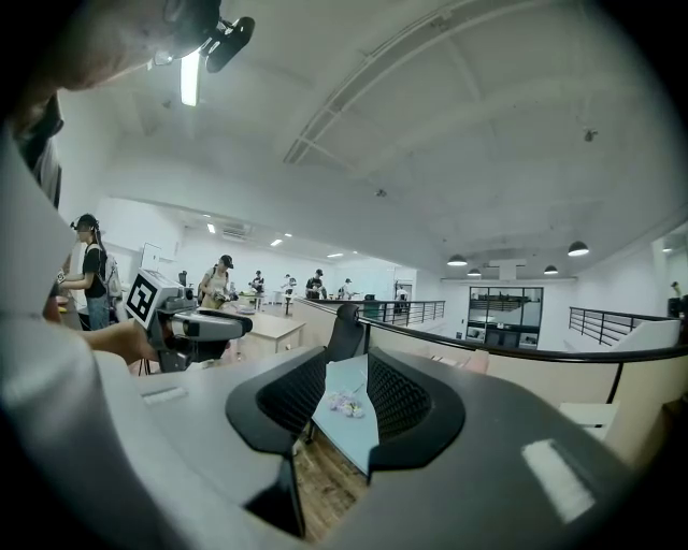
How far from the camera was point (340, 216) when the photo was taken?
321.5 centimetres

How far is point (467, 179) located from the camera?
2.432m

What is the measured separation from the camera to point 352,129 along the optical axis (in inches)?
76.59

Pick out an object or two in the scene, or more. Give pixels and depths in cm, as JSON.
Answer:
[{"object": "crumpled pale wad", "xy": [346, 405], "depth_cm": 56.9}]

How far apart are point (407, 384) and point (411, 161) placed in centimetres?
323.5

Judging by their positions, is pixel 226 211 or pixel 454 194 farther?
pixel 454 194

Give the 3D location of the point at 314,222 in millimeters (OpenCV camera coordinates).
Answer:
(-583, -848, 2941)

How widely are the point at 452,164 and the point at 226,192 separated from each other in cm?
373.6

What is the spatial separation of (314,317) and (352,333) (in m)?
0.889

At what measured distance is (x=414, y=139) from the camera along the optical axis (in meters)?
1.948

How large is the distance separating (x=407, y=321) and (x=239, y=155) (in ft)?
19.862

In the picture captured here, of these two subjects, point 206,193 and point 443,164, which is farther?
point 443,164

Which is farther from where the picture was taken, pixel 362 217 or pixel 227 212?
pixel 362 217

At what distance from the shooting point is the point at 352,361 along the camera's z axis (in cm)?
112.6

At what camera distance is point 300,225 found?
2.790 meters

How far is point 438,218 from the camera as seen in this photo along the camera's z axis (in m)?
3.878

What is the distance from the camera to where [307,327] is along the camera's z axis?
2164 millimetres

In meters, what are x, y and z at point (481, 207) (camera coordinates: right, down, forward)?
(3.154, -1.405, 2.998)
